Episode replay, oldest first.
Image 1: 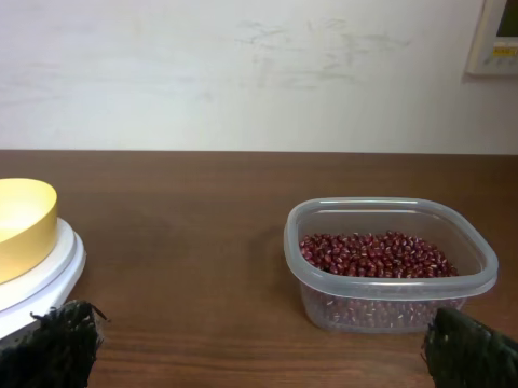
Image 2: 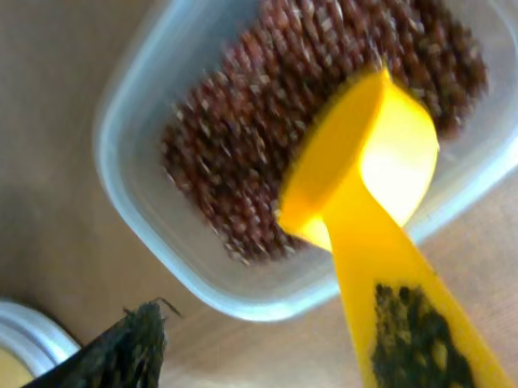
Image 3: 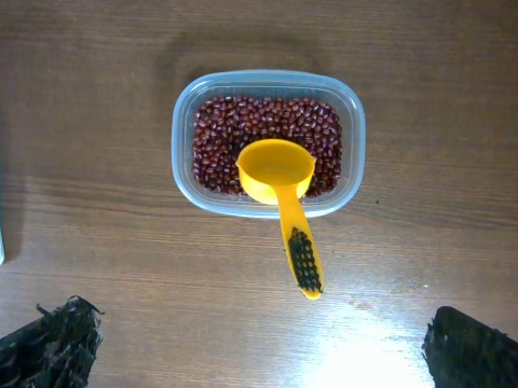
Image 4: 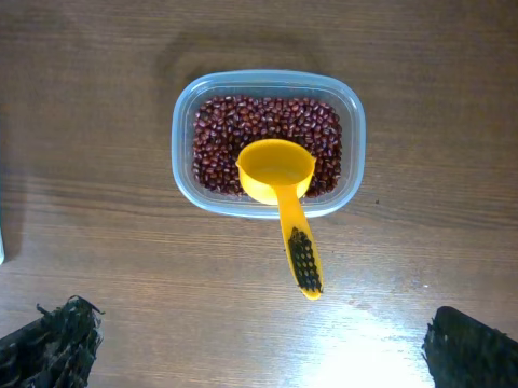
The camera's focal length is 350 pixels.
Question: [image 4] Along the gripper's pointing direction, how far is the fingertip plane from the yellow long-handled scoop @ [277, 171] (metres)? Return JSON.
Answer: {"value_m": 0.202}

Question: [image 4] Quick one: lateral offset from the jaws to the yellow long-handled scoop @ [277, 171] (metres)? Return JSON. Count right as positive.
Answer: {"right_m": 0.009}

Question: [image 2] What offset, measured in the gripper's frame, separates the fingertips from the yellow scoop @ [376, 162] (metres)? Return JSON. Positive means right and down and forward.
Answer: {"right_m": 0.034, "down_m": -0.035, "forward_m": 0.031}

